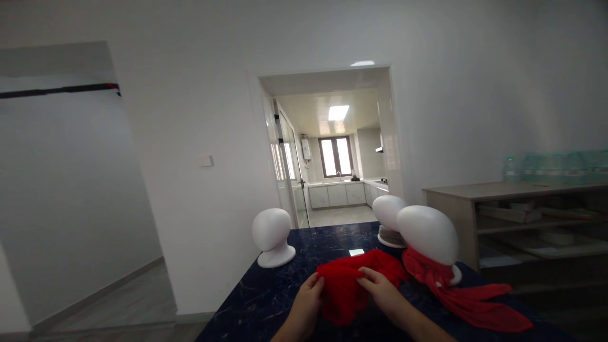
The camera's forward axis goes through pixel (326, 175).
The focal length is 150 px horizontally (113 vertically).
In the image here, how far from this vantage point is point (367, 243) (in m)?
0.742

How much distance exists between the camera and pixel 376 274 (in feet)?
1.322

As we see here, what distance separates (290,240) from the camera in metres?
0.864

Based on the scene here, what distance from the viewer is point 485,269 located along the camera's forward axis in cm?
78.0

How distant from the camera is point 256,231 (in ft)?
2.056

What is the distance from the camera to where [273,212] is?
0.677 metres

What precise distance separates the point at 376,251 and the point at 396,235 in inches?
5.27

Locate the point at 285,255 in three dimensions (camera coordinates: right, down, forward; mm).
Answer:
(-181, 462, 652)

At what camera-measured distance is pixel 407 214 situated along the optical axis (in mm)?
513

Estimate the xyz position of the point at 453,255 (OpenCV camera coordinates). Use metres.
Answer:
(0.366, 0.305, 0.429)

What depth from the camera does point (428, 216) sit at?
474 millimetres

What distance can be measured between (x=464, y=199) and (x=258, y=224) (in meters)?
0.982

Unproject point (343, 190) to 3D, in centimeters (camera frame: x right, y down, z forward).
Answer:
(43.5, 50.3, 379.4)

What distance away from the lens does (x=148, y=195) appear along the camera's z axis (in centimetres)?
102.3
